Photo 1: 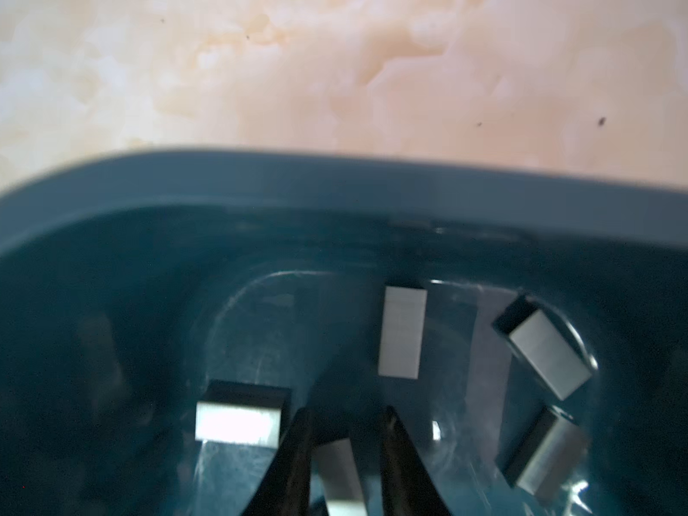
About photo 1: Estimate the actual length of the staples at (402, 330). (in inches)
around 1.1 inches

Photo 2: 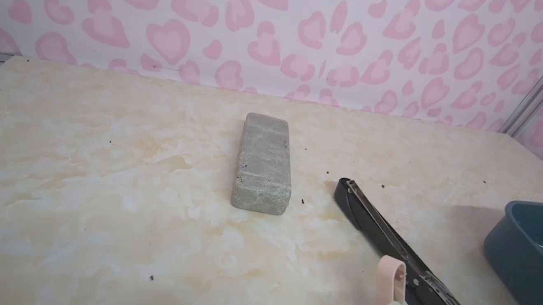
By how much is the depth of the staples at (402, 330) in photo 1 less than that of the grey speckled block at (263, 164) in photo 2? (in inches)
9.8 inches

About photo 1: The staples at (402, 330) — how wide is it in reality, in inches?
around 0.5 inches

